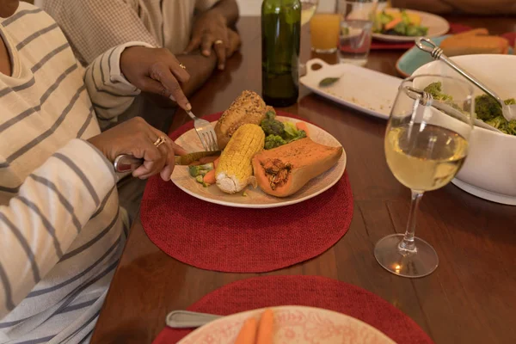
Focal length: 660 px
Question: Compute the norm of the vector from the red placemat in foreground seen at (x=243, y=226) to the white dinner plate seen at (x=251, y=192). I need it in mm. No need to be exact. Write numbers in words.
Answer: seventy-six millimetres

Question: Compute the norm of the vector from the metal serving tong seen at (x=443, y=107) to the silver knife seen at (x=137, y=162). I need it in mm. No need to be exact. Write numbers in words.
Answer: four hundred forty-nine millimetres

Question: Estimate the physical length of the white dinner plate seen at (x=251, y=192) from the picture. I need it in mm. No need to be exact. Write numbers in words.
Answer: two hundred sixty-eight millimetres

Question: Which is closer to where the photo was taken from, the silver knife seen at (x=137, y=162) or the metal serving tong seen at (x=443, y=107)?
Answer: the metal serving tong

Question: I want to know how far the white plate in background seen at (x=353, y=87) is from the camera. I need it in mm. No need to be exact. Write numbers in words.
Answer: one thousand four hundred twenty-seven millimetres

